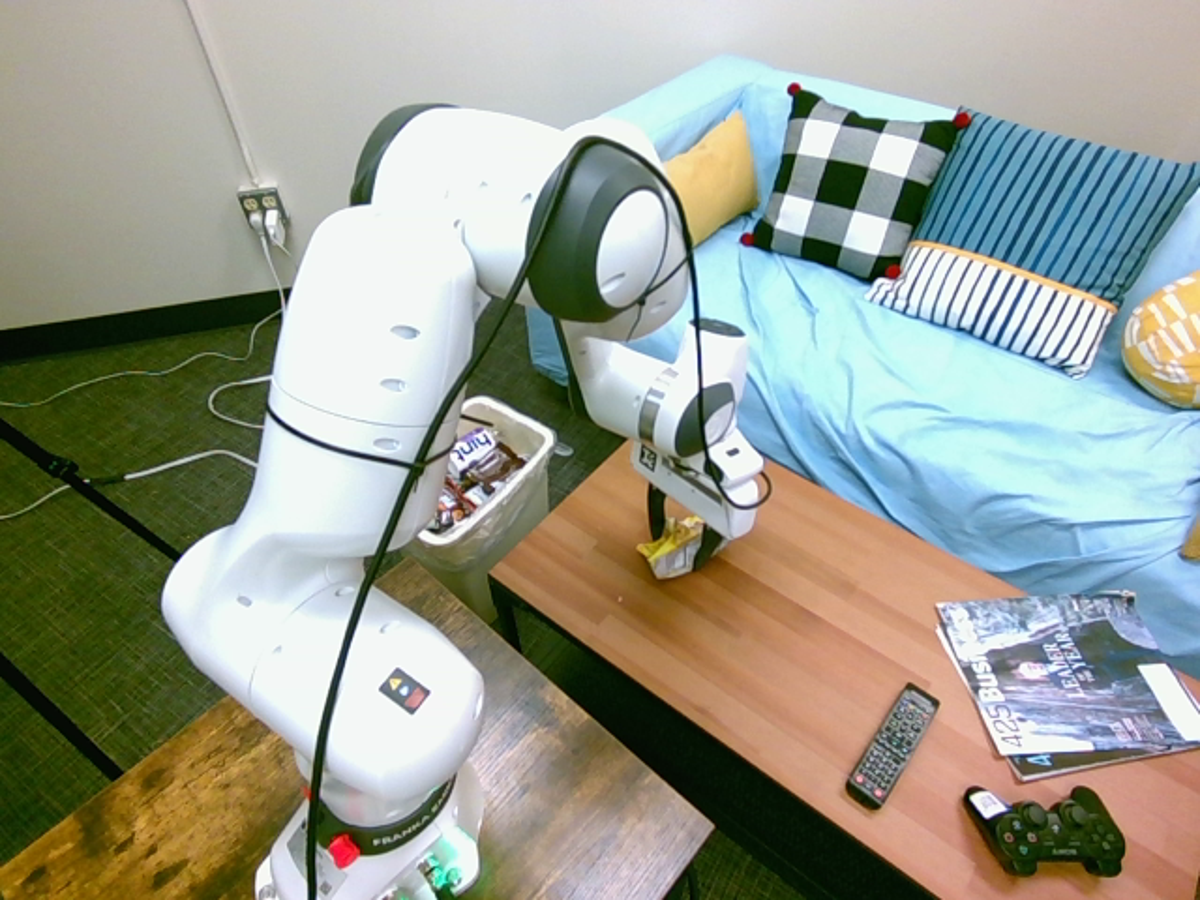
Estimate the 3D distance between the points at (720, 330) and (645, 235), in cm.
42.9
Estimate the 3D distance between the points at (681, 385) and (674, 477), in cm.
21.2
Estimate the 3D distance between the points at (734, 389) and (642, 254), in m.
0.43
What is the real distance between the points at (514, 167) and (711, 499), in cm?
58.3
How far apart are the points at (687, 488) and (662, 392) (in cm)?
20.6
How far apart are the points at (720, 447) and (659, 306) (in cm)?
33.3
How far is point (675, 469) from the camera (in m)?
0.96
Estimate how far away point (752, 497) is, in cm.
89.3
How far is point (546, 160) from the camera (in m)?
0.41
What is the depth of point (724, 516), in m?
0.91
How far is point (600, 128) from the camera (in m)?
0.51
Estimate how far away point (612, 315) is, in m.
0.43
